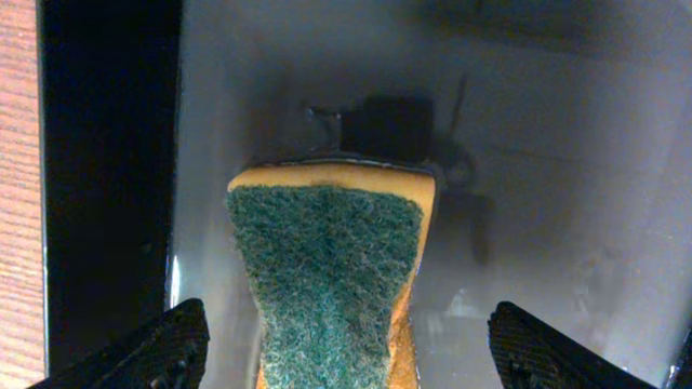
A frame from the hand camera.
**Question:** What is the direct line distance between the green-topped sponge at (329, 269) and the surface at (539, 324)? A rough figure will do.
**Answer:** It's about 5 cm.

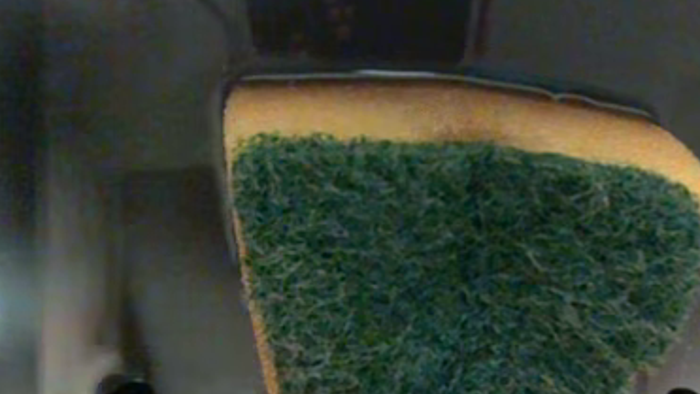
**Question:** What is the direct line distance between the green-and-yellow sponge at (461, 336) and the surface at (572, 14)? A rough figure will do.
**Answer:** It's about 5 cm.

